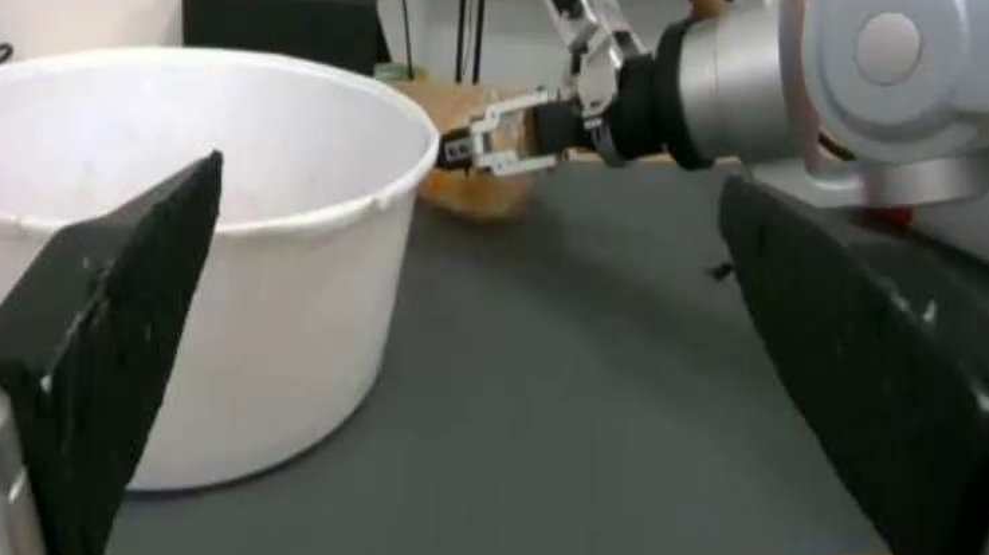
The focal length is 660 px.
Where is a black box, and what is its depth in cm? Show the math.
Location: (286, 14)
Endpoints: (183, 7), (379, 29)
Size in pixels = sqrt((379 - 183)**2 + (29 - 7)**2) = 197 px
Actual size ~ 20.3 cm
Depth = focal length * actual size / size in pixels = 660 * 20.3 / 197 = 68.0 cm
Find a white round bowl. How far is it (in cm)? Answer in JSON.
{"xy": [23, 150], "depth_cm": 33.7}
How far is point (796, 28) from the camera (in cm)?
34.8
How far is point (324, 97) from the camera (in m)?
0.40
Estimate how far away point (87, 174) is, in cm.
37.1
